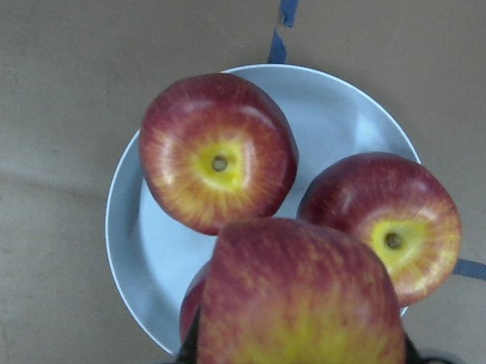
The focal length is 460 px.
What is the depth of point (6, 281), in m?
0.28
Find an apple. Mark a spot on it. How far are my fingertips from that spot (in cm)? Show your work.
Where the fingertips would meet: pixel (291, 330), depth ≈ 16.0 cm
Apple: pixel (382, 199), depth ≈ 21.0 cm
Ahead = object depth - fingertip depth = 21.0 - 16.0 = 5.0 cm
Right of the fingertips ≈ 4.4 cm
Down from the fingertips ≈ -4.1 cm
Straight-line distance = sqrt(ahead^2 + right^2 + down^2) = sqrt(5.0^2 + 4.4^2 + (-4.1)^2) = 7.8 cm
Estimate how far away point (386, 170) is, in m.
0.22
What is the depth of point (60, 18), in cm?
26.3
